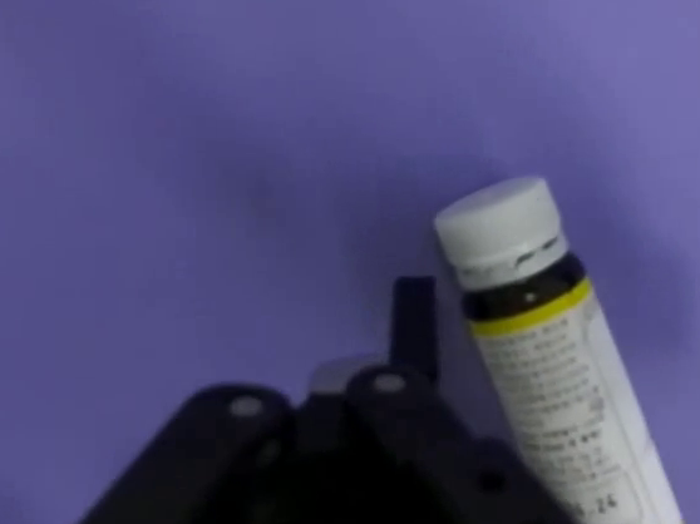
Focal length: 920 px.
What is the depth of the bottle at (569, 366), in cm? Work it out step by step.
Real size ~ 2.3 cm
Opposite edges: (498, 395), (616, 348)
Size in the image = sqrt((616 - 498)**2 + (395 - 348)**2) = 127 px
Distance from the camera = focal length * real size / size in the image = 920 * 2.3 / 127 = 16.7 cm
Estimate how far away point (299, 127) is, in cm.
17.8
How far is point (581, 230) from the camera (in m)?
0.181
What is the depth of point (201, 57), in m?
0.176
